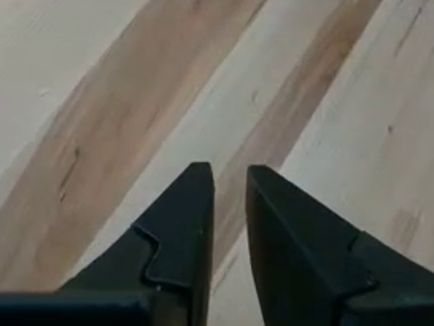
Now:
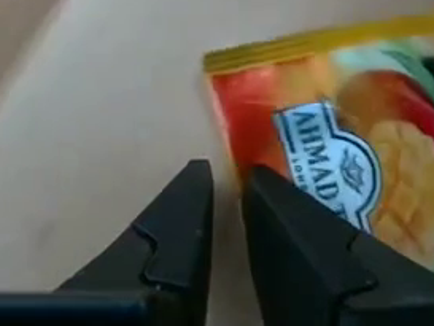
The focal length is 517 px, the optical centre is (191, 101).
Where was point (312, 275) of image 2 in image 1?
on the gripper
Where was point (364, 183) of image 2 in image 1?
out of view
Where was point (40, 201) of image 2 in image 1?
hidden
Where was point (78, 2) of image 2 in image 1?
hidden
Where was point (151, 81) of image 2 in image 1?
hidden
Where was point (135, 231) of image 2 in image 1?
on the gripper
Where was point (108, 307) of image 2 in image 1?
on the gripper
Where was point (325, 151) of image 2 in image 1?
out of view
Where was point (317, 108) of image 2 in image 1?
hidden
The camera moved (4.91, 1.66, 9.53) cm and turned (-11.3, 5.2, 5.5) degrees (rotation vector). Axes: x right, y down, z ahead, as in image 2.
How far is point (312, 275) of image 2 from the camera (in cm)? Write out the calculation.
Same point in image 1: it moves with the camera, so can't triangulate
Depth ≈ 6.8 cm
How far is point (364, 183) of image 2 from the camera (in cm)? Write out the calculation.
Same point in image 1: out of view, so can't triangulate
Depth ≈ 10.5 cm
